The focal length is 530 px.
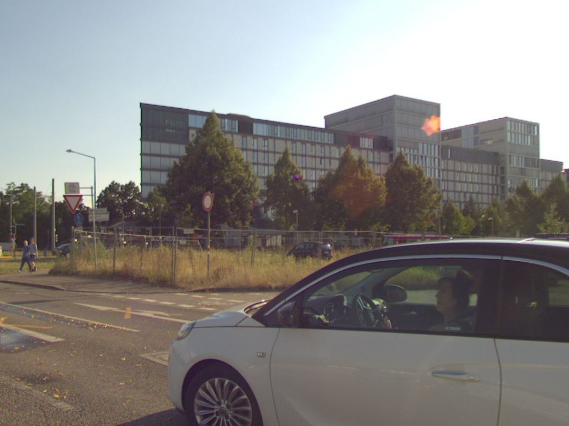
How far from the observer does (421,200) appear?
72.2 meters

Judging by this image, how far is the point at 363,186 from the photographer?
6535cm

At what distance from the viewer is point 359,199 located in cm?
6426

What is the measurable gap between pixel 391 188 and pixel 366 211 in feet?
34.2

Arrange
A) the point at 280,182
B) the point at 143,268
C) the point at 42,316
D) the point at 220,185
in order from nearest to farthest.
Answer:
the point at 42,316, the point at 143,268, the point at 220,185, the point at 280,182

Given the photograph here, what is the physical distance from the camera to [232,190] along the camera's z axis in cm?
5018

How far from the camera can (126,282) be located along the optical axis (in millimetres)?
18206

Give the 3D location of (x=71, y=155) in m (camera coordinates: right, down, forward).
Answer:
(-20.12, -5.35, 47.75)

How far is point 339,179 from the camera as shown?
66.4 meters

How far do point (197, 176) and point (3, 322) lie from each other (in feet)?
137

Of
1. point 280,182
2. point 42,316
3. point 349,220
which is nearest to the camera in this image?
point 42,316

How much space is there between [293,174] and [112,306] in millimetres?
49509

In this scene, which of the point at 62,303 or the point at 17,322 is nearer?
the point at 17,322

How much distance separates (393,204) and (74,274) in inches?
2161

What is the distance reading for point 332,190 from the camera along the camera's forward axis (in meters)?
65.4

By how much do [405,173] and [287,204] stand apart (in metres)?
18.1

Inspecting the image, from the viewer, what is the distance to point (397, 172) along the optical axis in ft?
239

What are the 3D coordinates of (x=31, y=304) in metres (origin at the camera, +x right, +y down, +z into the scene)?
(-6.41, 2.28, 12.57)

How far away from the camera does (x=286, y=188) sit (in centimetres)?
5964

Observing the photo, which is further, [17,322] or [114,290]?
[114,290]

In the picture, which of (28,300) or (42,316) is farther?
(28,300)

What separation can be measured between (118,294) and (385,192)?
5279 cm

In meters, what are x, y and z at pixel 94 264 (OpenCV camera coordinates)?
(-8.39, 2.22, 22.41)
